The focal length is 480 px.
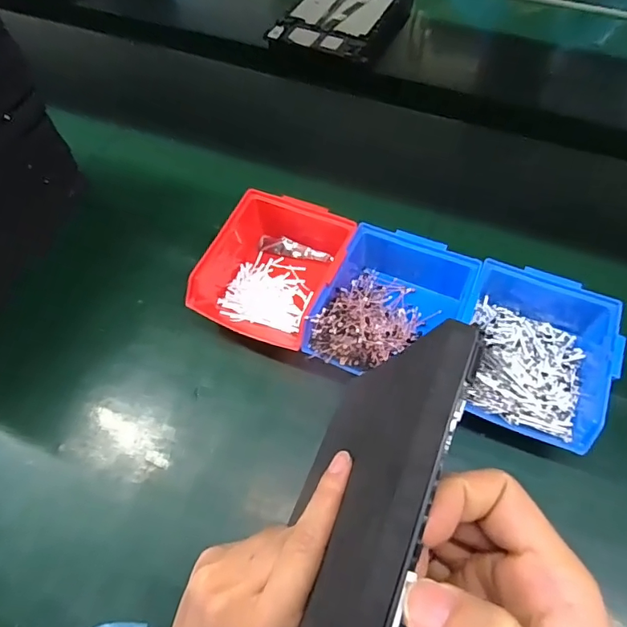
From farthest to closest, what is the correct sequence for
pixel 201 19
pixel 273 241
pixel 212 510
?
pixel 201 19 > pixel 273 241 > pixel 212 510

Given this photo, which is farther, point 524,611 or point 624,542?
point 624,542

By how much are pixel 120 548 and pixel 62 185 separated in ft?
1.212

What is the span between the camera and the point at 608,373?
370mm

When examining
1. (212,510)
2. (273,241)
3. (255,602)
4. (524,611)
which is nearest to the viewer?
(524,611)

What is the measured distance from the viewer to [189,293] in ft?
1.463

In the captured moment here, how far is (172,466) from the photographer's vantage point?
1.379 ft

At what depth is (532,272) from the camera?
424 mm

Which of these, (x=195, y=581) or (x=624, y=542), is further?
(x=624, y=542)

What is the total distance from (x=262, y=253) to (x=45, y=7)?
65.0 cm

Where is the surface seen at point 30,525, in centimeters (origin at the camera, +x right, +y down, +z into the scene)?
(-22.7, 17.1, 40.5)

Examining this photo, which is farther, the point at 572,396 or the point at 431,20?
the point at 431,20

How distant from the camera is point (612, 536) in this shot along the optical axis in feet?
1.321

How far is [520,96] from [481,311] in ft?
3.277

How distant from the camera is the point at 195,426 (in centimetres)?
43.6

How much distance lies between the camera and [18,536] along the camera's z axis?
0.401 metres

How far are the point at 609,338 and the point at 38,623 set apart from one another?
0.494 meters

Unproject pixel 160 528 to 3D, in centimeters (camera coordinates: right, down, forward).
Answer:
(-12.1, 17.1, 39.3)

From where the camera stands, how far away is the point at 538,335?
0.440 m

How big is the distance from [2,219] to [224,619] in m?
0.418

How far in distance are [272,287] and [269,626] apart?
322 mm

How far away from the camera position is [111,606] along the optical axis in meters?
0.366

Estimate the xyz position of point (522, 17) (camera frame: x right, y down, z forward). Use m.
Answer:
(0.486, -0.687, 1.084)
